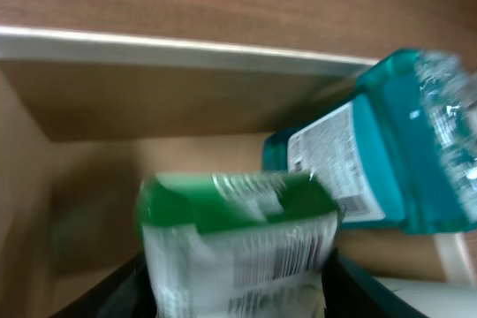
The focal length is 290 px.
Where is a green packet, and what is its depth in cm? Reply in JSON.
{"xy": [238, 238], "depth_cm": 6.7}
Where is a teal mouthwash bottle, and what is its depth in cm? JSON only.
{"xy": [384, 159], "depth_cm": 12.1}
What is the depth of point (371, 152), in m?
0.13
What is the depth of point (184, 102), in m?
0.15
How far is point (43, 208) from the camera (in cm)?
14.4
